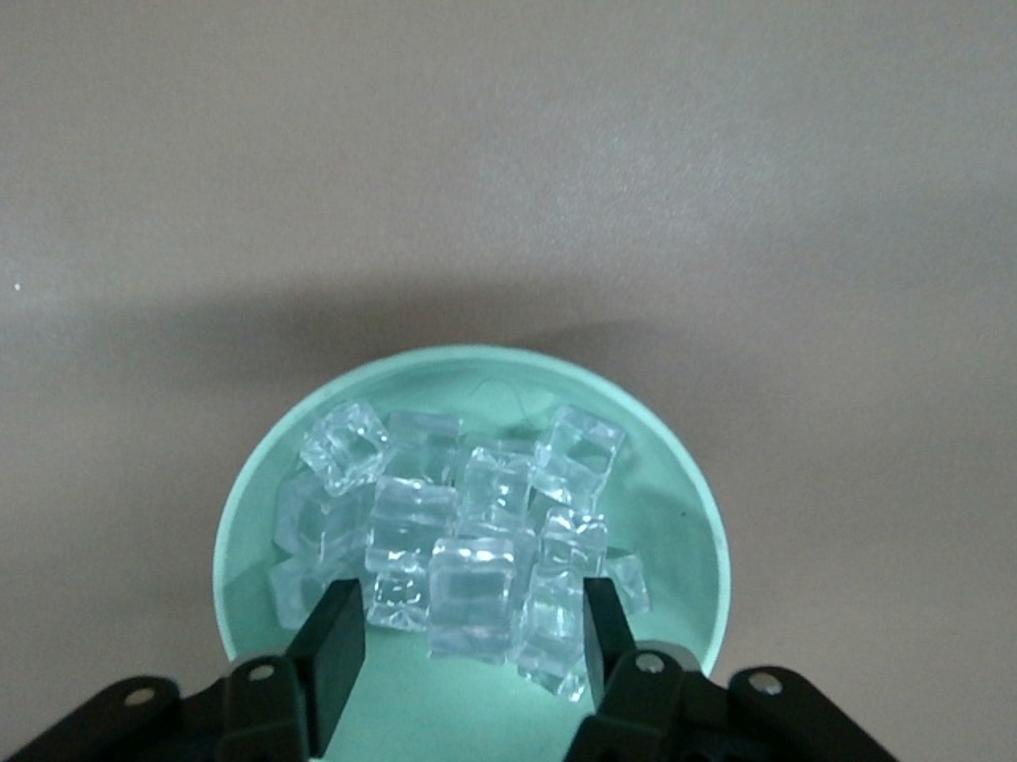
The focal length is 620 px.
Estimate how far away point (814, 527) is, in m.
0.216
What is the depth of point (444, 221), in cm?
19.4
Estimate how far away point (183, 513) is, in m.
0.213
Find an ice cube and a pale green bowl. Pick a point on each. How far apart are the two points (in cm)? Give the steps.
Ice cube: at (415, 511), depth: about 18.6 cm
Pale green bowl: at (418, 707), depth: about 19.4 cm
Difference across the image: about 6.4 cm
Depth difference = 19.4 - 18.6 = 0.8 cm
Total distance = sqrt(difference across the image^2 + depth difference^2) = sqrt(6.4^2 + 0.8^2) = 6.4 cm
